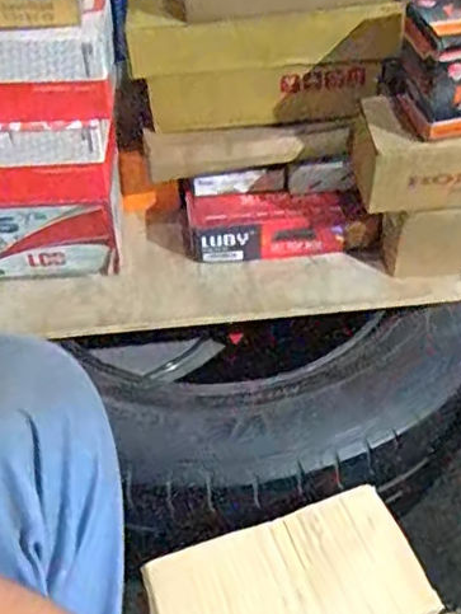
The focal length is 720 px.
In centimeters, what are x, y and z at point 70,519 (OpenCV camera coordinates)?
(-8.5, 11.3, 39.7)

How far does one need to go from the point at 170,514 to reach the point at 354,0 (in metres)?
0.459

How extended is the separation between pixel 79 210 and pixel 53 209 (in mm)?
22

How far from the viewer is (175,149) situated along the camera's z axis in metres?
0.686

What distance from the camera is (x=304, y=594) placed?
518mm

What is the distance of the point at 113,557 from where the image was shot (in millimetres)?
432

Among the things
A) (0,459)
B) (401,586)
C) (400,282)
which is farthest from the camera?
(400,282)

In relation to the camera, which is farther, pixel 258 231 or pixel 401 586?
pixel 258 231

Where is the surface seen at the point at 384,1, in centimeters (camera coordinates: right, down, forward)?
(13.4, -26.6, 61.4)

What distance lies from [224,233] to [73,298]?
15.6 cm

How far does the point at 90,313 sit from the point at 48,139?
0.530 ft

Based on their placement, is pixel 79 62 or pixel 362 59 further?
pixel 362 59

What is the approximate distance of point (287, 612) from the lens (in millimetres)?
510

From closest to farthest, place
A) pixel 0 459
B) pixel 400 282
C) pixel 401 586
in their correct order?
pixel 0 459 → pixel 401 586 → pixel 400 282

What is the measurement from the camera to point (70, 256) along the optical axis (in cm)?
69.1

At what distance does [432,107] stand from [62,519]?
416 millimetres

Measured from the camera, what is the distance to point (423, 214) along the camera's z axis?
0.651 meters

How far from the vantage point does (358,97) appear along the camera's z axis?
66.6cm

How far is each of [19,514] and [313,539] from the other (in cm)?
24.5

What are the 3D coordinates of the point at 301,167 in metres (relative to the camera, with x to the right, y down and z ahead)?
(0.071, -0.138, 0.707)

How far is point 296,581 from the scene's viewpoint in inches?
20.60

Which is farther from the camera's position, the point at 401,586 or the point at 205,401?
the point at 205,401

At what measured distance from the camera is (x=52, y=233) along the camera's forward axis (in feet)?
2.202
